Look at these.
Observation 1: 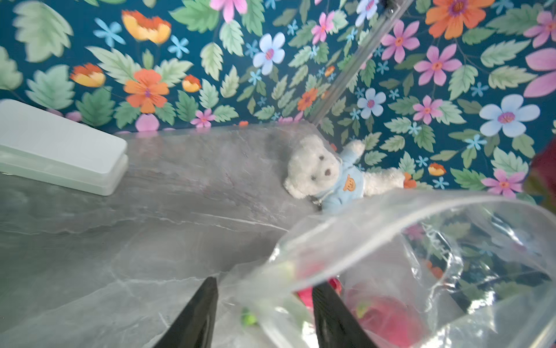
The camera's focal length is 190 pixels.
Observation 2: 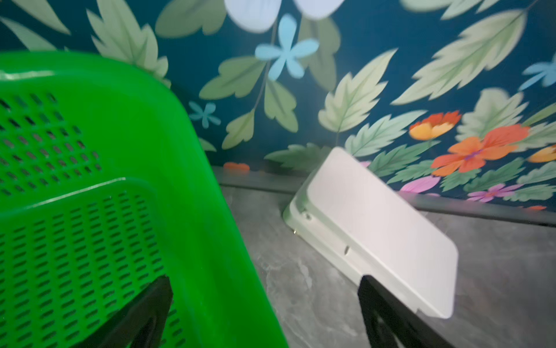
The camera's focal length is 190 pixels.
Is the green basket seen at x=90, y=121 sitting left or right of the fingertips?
left

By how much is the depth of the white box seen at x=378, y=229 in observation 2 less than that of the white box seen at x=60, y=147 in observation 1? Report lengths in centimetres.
8.8 cm

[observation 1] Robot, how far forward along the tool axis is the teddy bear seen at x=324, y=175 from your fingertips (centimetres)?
32.3 cm

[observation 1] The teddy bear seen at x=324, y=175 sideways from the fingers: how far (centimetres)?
12.5 cm to the right

